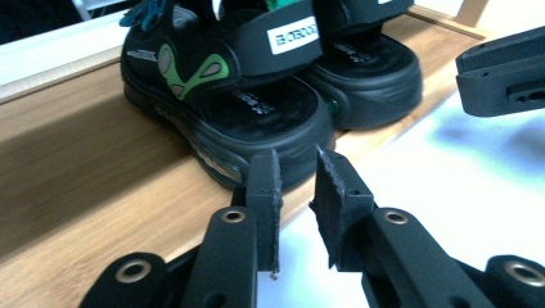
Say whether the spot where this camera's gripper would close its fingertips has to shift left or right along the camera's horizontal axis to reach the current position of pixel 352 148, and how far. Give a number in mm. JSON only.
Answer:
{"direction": "right", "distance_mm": 37}

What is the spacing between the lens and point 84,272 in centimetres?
12.4

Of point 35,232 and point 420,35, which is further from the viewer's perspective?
point 420,35

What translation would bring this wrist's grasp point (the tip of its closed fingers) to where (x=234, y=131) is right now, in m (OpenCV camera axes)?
(-0.028, -0.018, 0.019)

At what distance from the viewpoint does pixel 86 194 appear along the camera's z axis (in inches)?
5.99

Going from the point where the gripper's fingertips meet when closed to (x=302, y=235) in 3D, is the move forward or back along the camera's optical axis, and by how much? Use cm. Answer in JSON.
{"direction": "forward", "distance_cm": 2.5}

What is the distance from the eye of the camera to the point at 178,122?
0.156 metres

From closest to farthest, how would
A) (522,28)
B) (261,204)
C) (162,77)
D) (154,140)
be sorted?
(261,204) → (162,77) → (154,140) → (522,28)

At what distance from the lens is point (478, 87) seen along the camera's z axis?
131 mm

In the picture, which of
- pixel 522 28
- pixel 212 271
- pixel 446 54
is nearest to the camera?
pixel 212 271

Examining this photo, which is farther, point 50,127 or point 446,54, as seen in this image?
point 446,54

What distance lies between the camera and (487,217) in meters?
0.140

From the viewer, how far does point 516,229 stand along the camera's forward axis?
0.136 metres

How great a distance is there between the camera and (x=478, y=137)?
175 mm

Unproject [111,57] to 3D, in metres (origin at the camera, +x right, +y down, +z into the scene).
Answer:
(-0.142, -0.086, 0.244)

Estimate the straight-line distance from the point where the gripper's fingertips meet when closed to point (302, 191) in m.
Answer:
0.028

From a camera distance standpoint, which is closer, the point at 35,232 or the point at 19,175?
the point at 35,232

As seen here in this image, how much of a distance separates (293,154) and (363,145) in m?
0.054

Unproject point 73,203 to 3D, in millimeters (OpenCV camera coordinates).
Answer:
(-107, 26, 149)

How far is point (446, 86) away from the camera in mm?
195

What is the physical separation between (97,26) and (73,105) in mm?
166

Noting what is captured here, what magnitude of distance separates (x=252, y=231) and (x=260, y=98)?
9.9 cm

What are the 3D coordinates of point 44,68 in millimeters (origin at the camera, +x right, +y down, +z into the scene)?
(-207, -78, 251)

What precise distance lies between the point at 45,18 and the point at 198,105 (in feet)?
7.417

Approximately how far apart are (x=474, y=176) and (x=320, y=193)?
0.118 m

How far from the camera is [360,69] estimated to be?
160 mm
